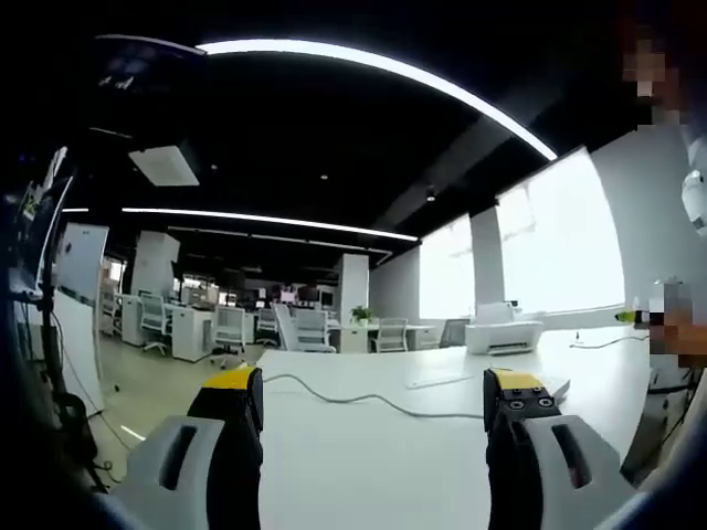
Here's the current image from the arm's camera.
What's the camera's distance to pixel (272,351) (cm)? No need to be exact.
Maybe 100 centimeters.
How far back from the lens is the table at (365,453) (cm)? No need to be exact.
It's 25 centimeters away.
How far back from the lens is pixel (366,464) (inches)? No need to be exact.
Somewhere near 9 inches.
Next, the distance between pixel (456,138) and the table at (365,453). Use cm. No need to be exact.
My estimate is 270 centimeters.
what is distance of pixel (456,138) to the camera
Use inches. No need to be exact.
About 85 inches from the camera.
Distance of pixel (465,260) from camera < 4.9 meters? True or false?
True.
